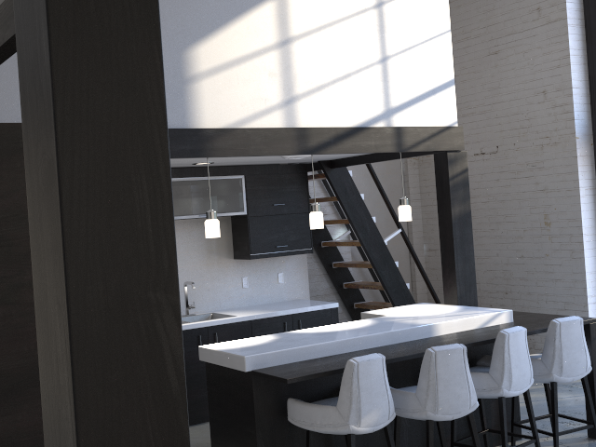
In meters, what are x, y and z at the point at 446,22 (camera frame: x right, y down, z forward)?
(1.20, -1.62, 6.69)

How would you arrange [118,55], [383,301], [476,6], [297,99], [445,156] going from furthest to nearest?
[383,301] > [476,6] > [445,156] > [297,99] > [118,55]

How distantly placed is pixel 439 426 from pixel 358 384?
0.98 meters

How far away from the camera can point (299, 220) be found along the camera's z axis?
8250 mm

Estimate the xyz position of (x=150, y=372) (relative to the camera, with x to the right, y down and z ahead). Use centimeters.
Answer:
(-20, 20, 112)

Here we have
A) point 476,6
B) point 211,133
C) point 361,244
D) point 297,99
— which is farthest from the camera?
point 476,6

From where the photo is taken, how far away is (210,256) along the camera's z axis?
8.07m

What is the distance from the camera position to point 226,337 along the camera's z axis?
7.39m

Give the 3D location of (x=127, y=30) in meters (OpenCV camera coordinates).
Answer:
(-0.23, -0.26, 1.11)

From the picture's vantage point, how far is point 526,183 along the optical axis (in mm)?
8717

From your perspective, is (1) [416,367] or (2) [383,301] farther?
(2) [383,301]

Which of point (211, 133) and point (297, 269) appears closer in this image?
point (211, 133)

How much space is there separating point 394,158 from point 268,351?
9.49 feet

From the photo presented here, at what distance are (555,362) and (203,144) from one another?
2.79m

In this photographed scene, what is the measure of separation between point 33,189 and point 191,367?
620 centimetres

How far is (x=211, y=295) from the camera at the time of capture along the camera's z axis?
26.5 feet

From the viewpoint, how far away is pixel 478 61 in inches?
361

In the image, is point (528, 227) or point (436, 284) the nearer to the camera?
point (528, 227)

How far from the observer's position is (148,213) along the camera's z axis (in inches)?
44.2

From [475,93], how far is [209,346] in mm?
5124

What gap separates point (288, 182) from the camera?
8.19 meters

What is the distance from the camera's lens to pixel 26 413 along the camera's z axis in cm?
290

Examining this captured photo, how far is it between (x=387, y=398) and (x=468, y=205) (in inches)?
94.9
